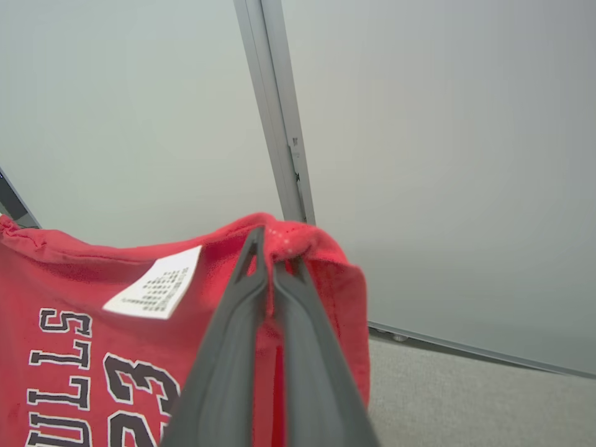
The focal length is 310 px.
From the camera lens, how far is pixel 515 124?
0.408 m

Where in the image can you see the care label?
[154,292]

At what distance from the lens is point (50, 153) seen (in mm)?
764

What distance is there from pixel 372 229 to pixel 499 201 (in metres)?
0.193

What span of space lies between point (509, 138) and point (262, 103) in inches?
14.19

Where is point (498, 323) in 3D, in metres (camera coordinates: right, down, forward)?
(0.367, 0.183, 0.580)

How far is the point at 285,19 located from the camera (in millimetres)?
426

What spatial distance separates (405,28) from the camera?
391 mm

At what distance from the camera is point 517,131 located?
41.1 cm

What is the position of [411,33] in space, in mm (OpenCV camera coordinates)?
(144, -241, 391)

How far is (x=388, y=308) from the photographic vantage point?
65.6 cm

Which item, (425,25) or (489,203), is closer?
(425,25)

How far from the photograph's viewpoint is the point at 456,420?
10.80 inches

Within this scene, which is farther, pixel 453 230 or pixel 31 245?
pixel 453 230

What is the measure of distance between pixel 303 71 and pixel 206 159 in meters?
0.260

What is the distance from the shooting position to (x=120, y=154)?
0.675 metres

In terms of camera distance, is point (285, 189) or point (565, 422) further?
point (285, 189)

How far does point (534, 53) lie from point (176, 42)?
1.668 feet
